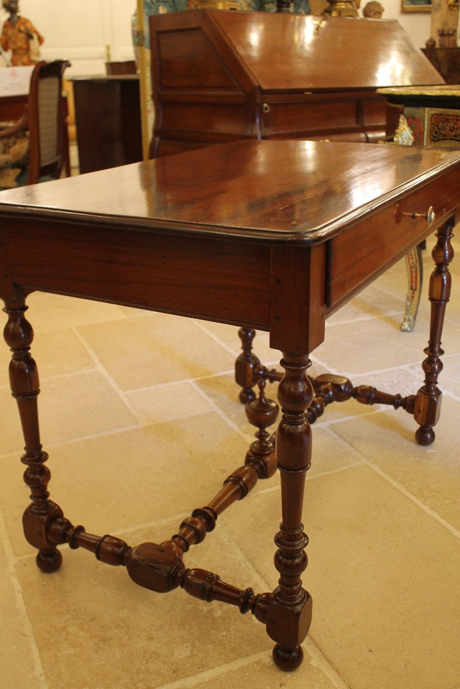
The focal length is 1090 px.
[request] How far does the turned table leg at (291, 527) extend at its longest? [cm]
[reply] around 53 centimeters
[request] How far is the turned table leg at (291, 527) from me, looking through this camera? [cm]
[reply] around 185 centimeters
